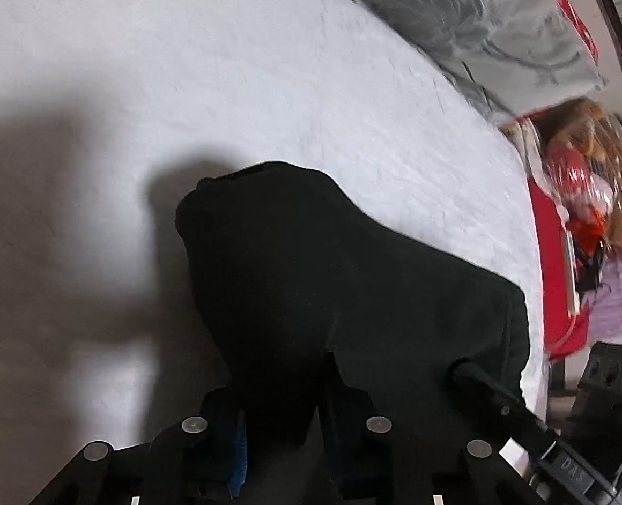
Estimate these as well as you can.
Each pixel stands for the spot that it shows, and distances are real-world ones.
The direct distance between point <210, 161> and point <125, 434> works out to 11.7 cm.
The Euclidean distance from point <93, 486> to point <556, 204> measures 108.3 cm.
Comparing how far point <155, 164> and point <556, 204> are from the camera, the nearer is point <155, 164>.
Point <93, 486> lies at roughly 5.0 cm from the camera.
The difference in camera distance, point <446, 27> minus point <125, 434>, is 22.8 cm.
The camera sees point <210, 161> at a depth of 13.8 cm.
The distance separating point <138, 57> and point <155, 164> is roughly 6.2 cm.
